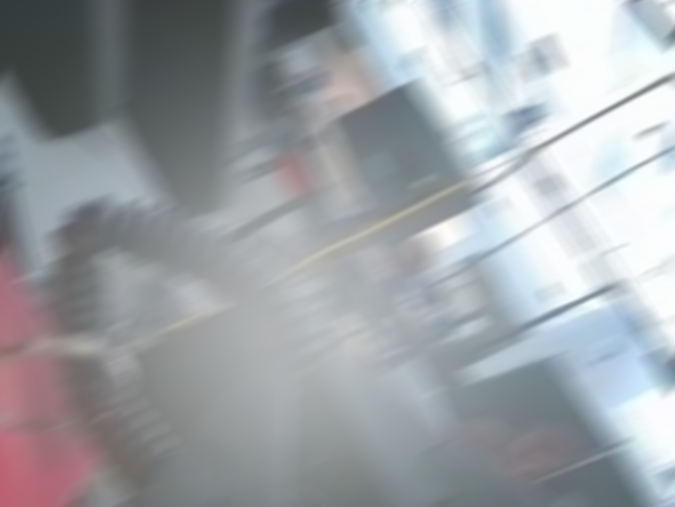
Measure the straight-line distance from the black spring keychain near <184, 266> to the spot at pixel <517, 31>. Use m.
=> Roughly 4.71 meters.
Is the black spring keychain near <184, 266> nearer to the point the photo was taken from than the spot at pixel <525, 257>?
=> Yes.
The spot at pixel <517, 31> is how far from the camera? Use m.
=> Roughly 4.50 meters.
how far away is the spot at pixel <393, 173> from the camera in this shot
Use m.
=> Roughly 3.25 meters.
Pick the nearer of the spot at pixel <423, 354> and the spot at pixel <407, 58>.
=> The spot at pixel <423, 354>.
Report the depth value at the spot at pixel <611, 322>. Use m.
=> Roughly 3.87 meters.
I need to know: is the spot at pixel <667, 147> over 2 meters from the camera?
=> Yes.
